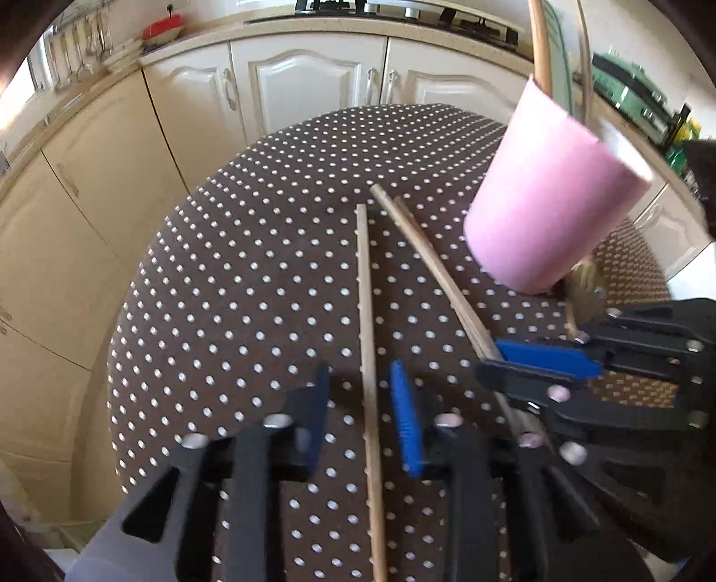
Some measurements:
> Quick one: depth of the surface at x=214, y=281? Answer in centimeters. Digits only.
14.5
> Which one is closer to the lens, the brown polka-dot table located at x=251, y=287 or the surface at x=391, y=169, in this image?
brown polka-dot table located at x=251, y=287
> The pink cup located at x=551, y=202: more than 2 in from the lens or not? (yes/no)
yes
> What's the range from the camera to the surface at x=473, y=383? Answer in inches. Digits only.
5.1
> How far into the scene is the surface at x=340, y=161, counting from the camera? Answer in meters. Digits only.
0.198
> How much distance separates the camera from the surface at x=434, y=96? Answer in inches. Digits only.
18.9
